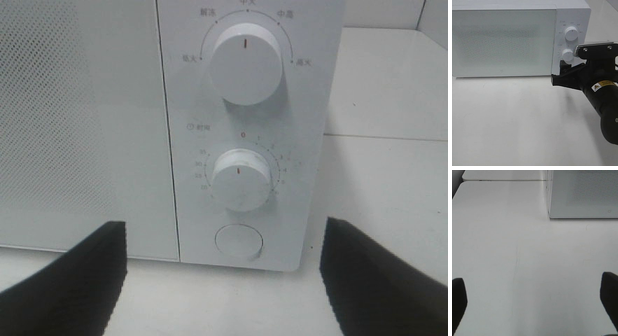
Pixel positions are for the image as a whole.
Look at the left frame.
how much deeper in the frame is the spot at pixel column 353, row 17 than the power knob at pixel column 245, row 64 about 643 millimeters
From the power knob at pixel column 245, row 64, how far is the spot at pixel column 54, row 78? about 100 millimeters
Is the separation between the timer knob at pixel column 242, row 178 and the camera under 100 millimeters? nope
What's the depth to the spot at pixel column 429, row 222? about 353 millimeters
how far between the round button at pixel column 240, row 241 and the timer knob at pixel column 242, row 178 about 58 millimeters
